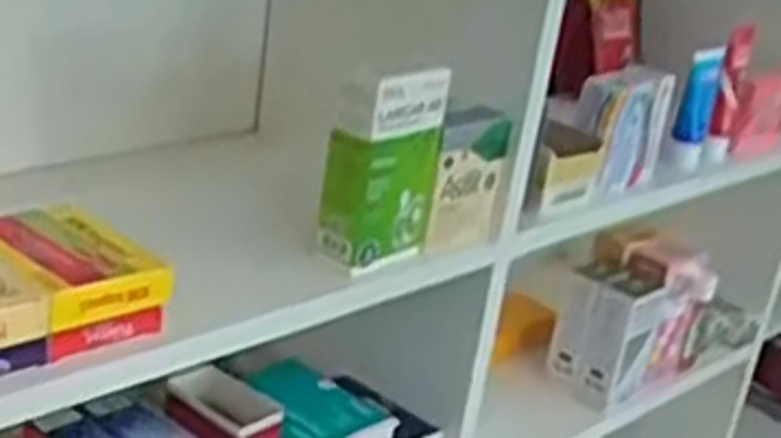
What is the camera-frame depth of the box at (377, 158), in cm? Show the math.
Edge pixels: (395, 73), (365, 271)
Real size across the view ≈ 12.4 cm
Size in pixels = √((395 − 365)² + (271 − 73)²) = 200 px
Focal length ≈ 1250 px
Distance from the camera = focal length × real size / size in pixels = 1250 × 12.4 / 200 = 77.5 cm
